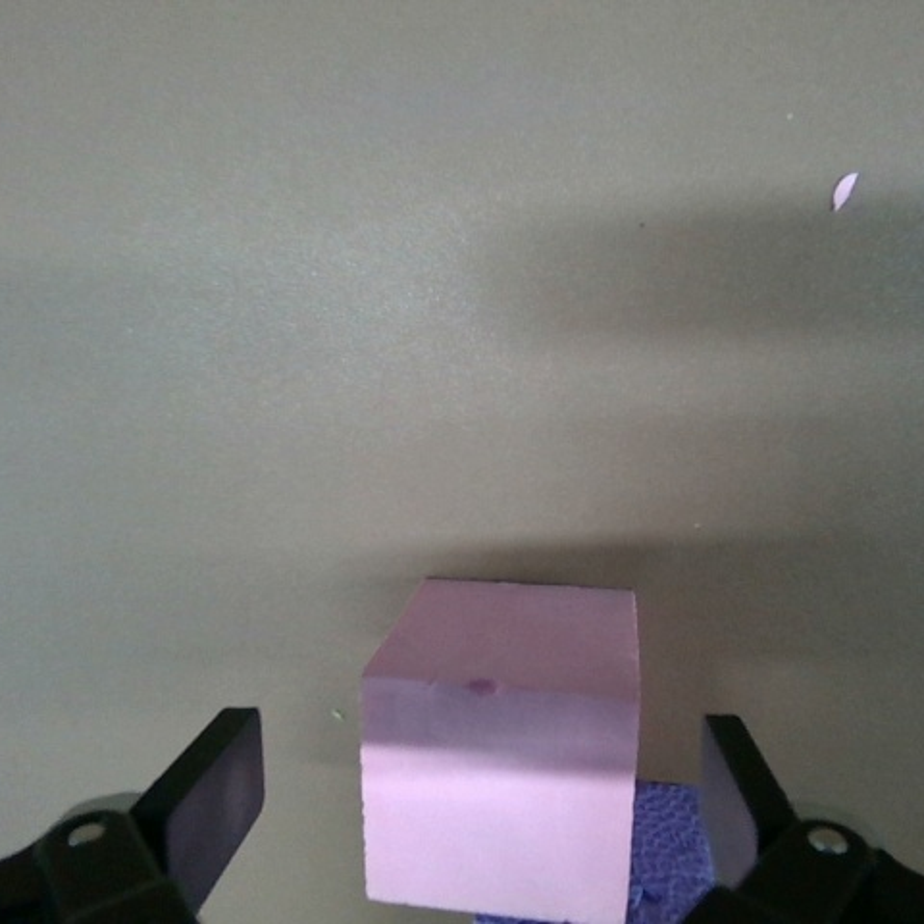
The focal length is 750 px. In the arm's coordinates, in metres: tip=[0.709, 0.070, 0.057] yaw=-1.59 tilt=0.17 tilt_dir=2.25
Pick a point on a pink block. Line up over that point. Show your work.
Pink block: pixel (499, 769)
Going straight down, the gripper lands at: (483, 749)
Gap right in the image ≈ 0.003 m
Gap up in the image ≈ -0.005 m
Image right, in the arm's axes = (cos(yaw), sin(yaw)) = (cos(-1.59), sin(-1.59)) = (-0.019, -1.000)
Image up, in the arm's axes = (-sin(yaw), cos(yaw)) = (1.000, -0.019)
Move = gap right · image right + gap up · image up = 0.003 · (-0.019, -1.000) + (-0.005) · (1.000, -0.019) = (-0.005, -0.003) m
Target = tip + move = (0.709, 0.070) + (-0.005, -0.003) = (0.704, 0.067) m
Length of the move = √((-0.005)² + (-0.003)²) = 0.006 m
Lined up to begin with (within 0.02 m)? 0.006 < 0.02, so yes
